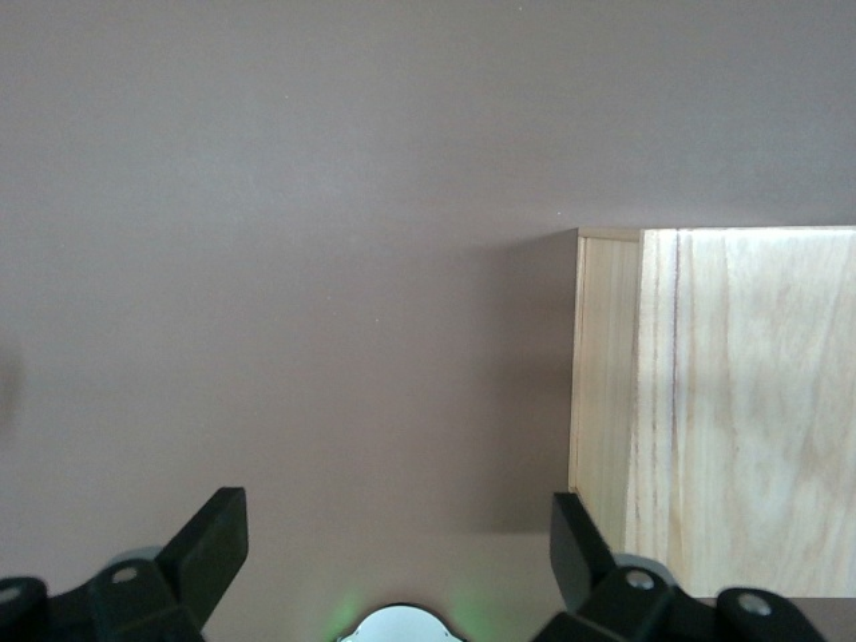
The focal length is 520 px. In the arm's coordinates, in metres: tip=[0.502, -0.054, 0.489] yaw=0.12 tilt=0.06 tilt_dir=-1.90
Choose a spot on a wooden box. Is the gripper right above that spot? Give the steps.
Wooden box: pixel (714, 393)
Going straight down, the gripper lands at: (435, 318)
Offset right in the image: about 0.248 m
Offset up in the image: about -0.043 m
Image right, in the arm's axes = (cos(yaw), sin(yaw)) = (cos(0.12), sin(0.12)) = (0.993, 0.120)
Image up, in the arm's axes = (-sin(yaw), cos(yaw)) = (-0.120, 0.993)
Move = offset right * image right + offset up * image up = 0.248 * (0.993, 0.120) + (-0.043) * (-0.120, 0.993) = (0.251, -0.013) m
Target = tip + move = (0.502, -0.054) + (0.251, -0.013) = (0.753, -0.067) m
Distance to move = sqrt(0.251^2 + (-0.013)^2) = 0.251 m
Lined up (within 0.02 m)? 0.251 >= 0.02, so no
